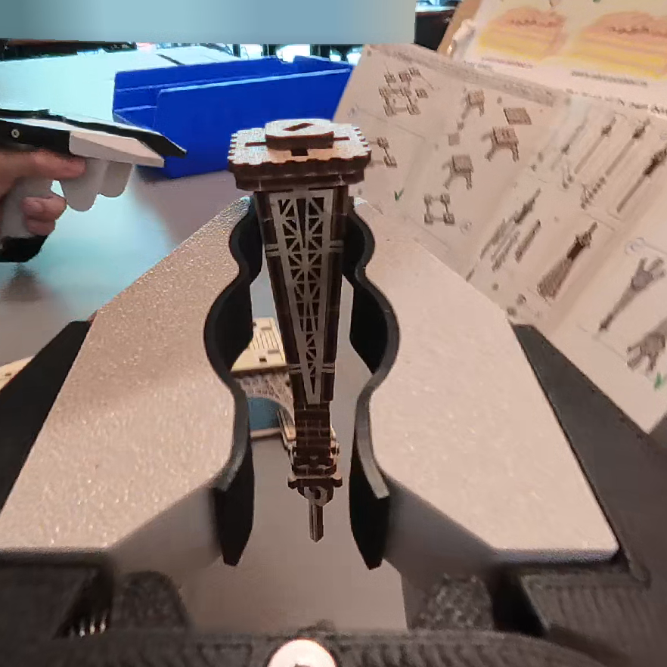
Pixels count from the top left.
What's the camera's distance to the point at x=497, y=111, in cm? around 38 cm
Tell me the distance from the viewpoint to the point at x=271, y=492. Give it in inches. around 11 in
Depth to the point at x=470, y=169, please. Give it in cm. around 39 cm
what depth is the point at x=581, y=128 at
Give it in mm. around 326 mm
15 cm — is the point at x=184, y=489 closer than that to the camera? yes
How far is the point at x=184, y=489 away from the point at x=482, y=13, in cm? around 47 cm
